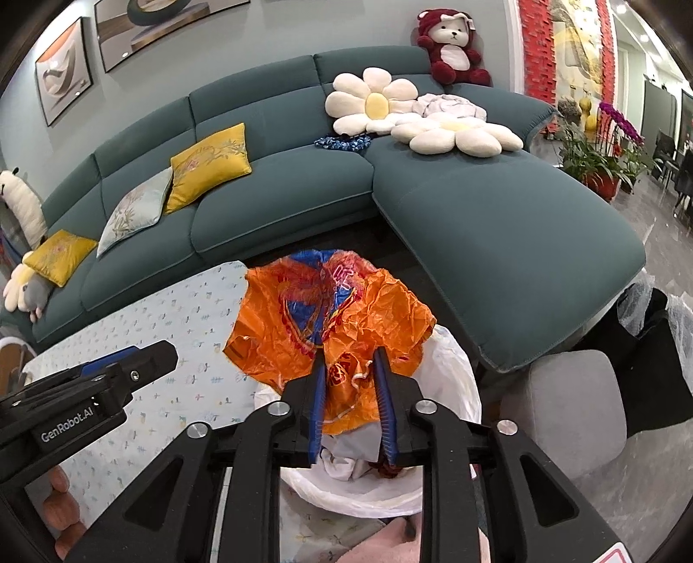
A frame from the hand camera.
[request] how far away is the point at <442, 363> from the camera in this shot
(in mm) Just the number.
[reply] 297
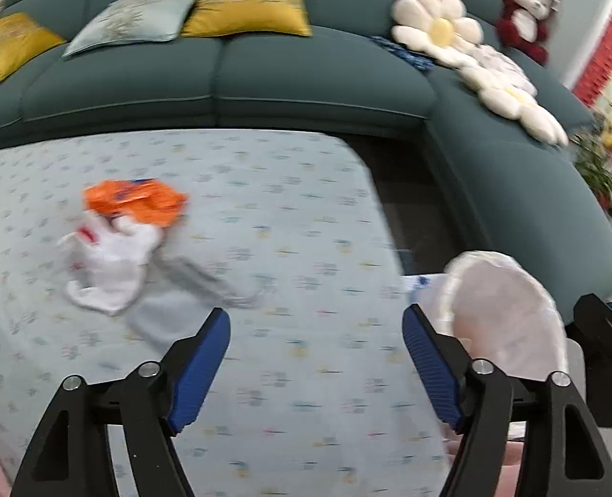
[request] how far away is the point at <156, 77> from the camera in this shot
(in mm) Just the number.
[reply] 627
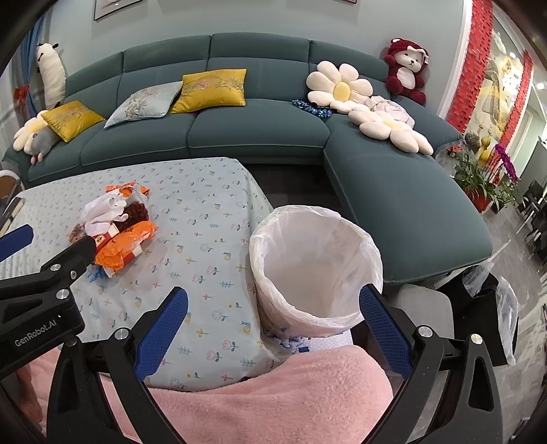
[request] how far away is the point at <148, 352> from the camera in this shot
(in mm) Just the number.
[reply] 64
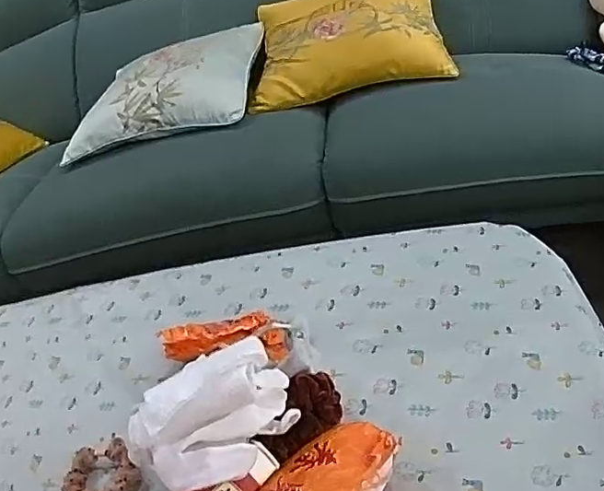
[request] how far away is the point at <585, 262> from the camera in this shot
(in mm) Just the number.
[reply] 1180
